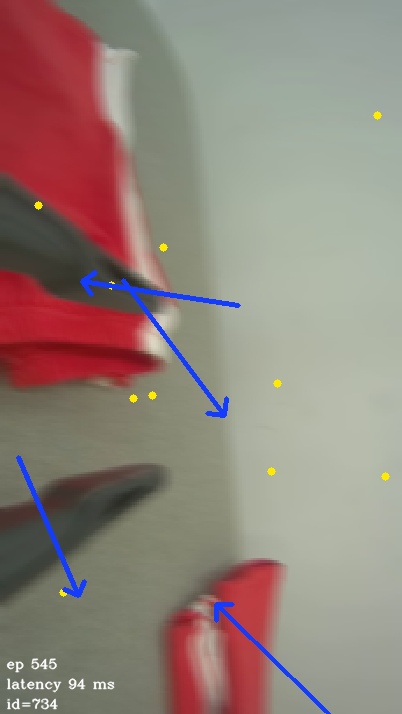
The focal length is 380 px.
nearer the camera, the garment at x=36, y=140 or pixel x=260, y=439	the garment at x=36, y=140
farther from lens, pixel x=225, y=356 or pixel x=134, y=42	pixel x=225, y=356
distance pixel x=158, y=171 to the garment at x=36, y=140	19.5 centimeters
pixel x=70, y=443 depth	22.0 centimeters
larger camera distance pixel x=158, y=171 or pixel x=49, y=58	pixel x=158, y=171
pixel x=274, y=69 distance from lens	74.0 centimeters
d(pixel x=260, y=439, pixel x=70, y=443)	39.7 centimeters
